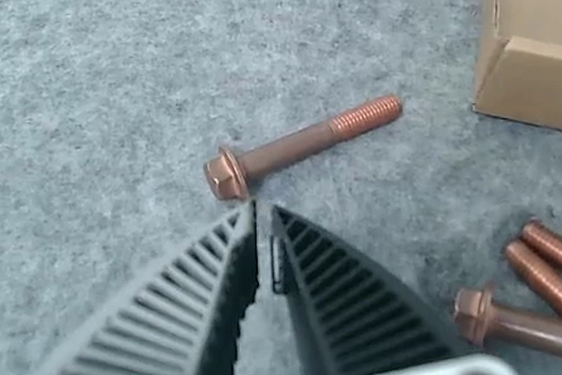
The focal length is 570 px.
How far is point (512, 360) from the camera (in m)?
0.164
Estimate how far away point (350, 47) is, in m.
0.216
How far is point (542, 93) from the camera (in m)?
0.186
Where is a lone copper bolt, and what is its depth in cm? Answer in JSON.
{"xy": [298, 146], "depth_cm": 18.6}
